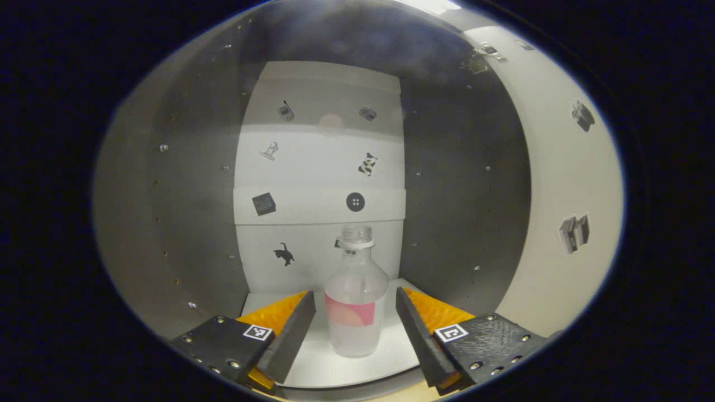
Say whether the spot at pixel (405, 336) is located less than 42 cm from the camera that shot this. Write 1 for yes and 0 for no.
1
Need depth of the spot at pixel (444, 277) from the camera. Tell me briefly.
The depth is 27.9 cm.
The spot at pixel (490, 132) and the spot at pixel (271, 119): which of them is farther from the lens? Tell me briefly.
It would be the spot at pixel (271, 119).
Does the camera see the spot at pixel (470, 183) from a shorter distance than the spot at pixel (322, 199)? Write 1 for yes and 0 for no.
1
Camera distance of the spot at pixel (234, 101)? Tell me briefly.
Depth: 20.3 cm.
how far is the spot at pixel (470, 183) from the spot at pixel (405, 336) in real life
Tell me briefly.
Around 29.0 cm, point to point.
